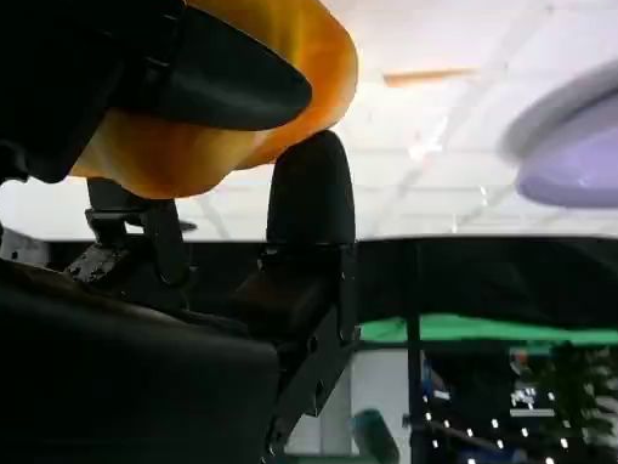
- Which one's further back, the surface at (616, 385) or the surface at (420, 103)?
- The more distant is the surface at (616, 385).
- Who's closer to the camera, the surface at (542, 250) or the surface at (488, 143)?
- The surface at (488, 143), I think.
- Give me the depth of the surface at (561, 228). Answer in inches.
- The depth is 21.1 in.
